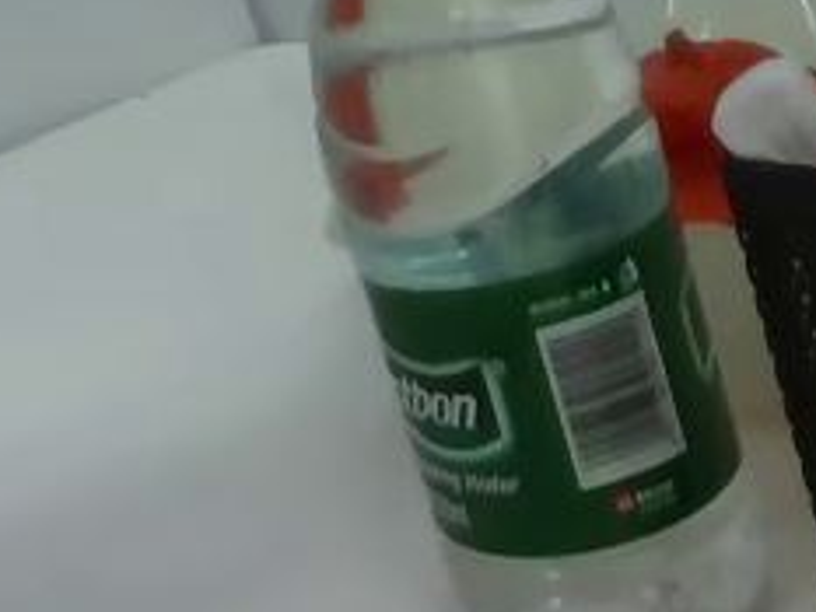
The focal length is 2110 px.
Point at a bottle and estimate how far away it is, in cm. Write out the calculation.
Position in the image: (485, 127)
Edges: (347, 248), (658, 153)
Size in pixels = sqrt((658 - 347)^2 + (248 - 153)^2) = 325 px
Real size: about 5.8 cm
Distance from the camera = focal length * real size / size in pixels = 2110 * 5.8 / 325 = 37.7 cm
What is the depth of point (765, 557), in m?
0.403
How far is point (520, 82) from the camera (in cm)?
36.4
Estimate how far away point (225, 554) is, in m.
0.488
